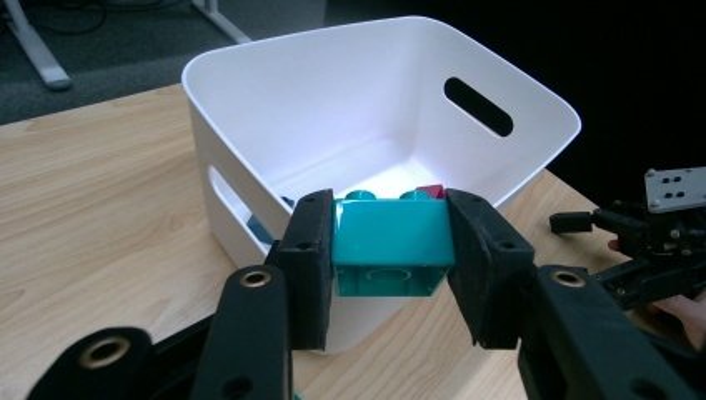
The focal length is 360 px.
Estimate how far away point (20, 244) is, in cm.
26.5
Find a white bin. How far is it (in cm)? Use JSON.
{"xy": [325, 112], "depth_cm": 33.8}
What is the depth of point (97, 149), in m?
0.34
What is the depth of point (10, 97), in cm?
116.2
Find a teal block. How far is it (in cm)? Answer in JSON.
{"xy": [393, 259], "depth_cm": 9.2}
